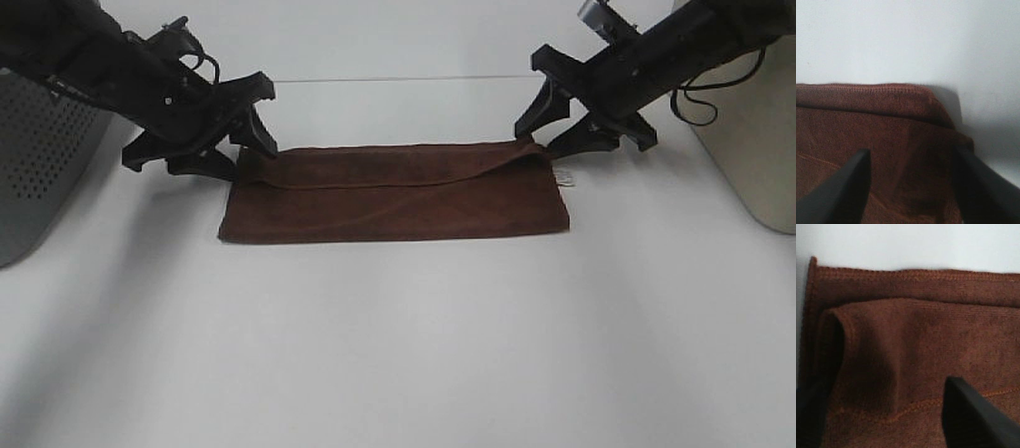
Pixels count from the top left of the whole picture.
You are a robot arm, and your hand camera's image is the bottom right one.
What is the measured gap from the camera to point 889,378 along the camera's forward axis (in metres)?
0.140

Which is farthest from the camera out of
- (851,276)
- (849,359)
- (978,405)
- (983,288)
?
(983,288)

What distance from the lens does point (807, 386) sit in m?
0.104

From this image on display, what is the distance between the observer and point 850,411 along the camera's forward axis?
140mm

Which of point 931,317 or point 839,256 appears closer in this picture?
point 839,256

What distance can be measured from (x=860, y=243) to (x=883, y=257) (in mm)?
14

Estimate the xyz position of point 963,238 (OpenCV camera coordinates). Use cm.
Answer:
(3.3, -5.8, 18.5)

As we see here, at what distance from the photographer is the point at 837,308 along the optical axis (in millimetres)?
125

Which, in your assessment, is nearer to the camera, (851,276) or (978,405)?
(978,405)

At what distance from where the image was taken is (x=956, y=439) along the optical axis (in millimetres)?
109

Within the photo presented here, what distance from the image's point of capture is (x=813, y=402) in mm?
100

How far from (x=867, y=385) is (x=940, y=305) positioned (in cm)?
6.2

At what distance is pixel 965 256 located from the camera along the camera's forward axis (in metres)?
0.187

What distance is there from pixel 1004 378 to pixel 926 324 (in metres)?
0.073

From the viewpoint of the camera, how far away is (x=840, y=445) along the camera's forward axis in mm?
146

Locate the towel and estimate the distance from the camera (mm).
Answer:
(938, 344), 176 mm

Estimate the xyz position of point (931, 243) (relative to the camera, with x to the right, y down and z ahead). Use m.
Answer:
(0.013, -0.051, 0.172)

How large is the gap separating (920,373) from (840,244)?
78 mm
